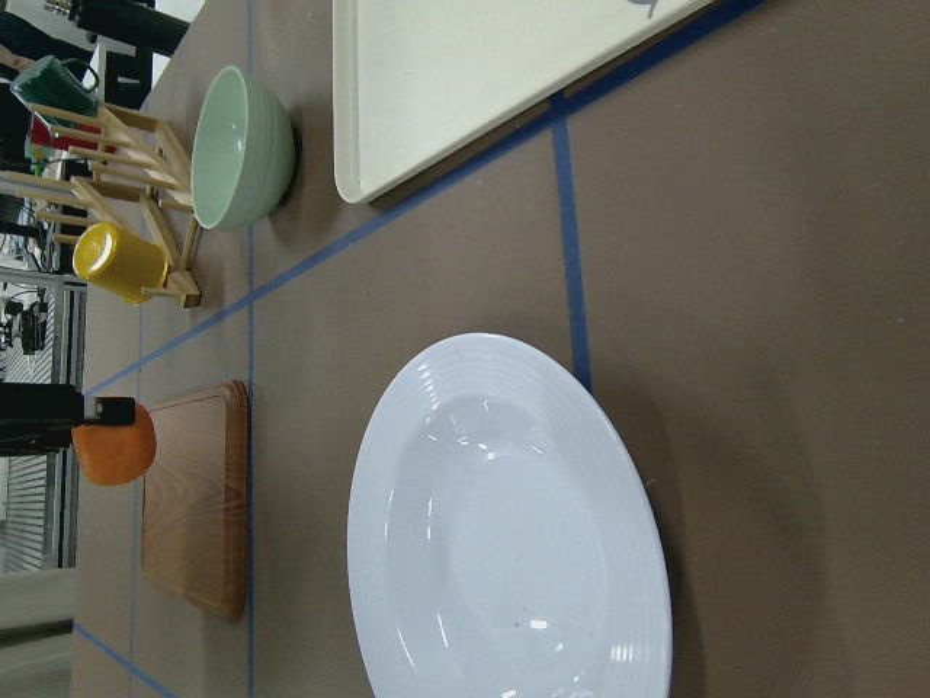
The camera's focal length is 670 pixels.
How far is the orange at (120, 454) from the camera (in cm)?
54.5
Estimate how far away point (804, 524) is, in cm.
23.6
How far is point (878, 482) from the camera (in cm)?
21.9
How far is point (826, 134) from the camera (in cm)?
23.8
